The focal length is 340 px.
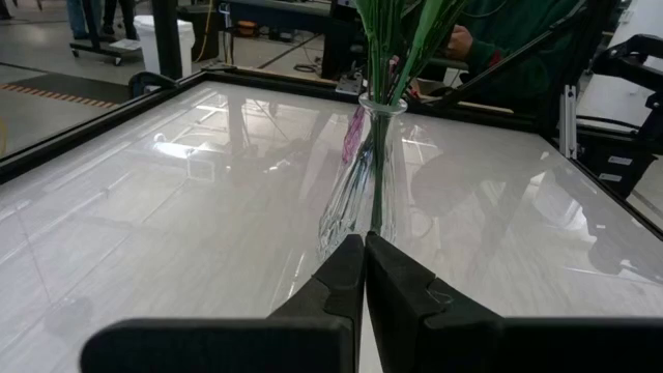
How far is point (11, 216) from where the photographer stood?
31.3 centimetres

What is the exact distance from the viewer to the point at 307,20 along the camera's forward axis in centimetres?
97.4

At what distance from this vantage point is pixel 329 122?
0.627 meters

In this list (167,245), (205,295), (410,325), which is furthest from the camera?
(167,245)

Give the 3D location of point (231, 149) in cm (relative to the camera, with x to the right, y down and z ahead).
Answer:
(-14.8, -5.9, 48.3)

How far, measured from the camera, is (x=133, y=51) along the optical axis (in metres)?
3.859

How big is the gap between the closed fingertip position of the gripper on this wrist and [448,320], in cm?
5.5

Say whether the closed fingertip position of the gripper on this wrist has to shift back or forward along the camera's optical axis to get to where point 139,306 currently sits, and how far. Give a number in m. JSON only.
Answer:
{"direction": "forward", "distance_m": 0.143}

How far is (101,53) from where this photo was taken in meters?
3.754

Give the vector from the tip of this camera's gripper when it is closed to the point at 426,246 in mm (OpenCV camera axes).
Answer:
(89, 40, 250)

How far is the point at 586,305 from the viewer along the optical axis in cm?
31.8

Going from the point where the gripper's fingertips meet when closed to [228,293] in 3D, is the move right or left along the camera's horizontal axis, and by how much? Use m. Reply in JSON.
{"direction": "left", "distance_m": 0.096}

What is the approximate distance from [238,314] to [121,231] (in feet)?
0.495

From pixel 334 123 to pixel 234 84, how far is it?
281mm

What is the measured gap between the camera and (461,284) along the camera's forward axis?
0.319 meters

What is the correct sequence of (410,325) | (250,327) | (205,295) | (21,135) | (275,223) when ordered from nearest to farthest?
(250,327), (410,325), (205,295), (275,223), (21,135)

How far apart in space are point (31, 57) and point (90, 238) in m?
5.010

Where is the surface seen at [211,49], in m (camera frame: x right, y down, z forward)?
(-1.306, -1.508, 3.559)

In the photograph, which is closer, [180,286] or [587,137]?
[180,286]

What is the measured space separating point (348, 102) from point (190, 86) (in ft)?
1.095

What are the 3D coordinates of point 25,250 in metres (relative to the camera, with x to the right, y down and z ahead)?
(-0.261, 0.050, 0.281)

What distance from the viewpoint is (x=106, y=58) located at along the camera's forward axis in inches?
160.41

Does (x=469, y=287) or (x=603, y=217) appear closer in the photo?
(x=469, y=287)

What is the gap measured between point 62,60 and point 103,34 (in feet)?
1.936

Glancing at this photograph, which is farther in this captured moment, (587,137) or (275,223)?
(587,137)

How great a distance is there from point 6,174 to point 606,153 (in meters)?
1.039

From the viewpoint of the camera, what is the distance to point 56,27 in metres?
5.054
